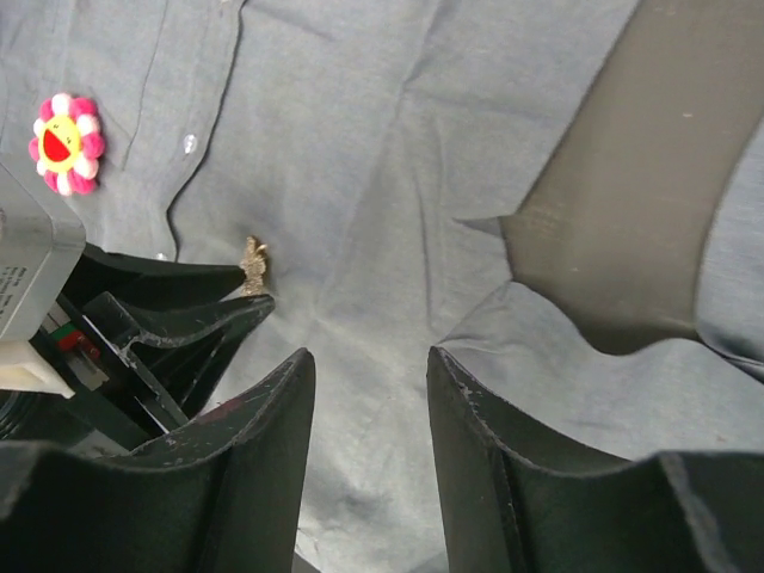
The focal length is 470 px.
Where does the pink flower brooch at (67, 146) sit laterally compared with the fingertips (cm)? Just about 21.5 cm to the left.
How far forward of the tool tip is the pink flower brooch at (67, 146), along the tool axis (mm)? About 205 mm along the axis.
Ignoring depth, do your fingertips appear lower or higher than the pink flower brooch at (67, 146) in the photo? In the photo, the fingertips appear lower than the pink flower brooch at (67, 146).
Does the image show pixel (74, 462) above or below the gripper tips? Pixel (74, 462) appears below the gripper tips in the image.
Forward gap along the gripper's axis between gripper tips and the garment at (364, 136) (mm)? I'd say 131 mm.
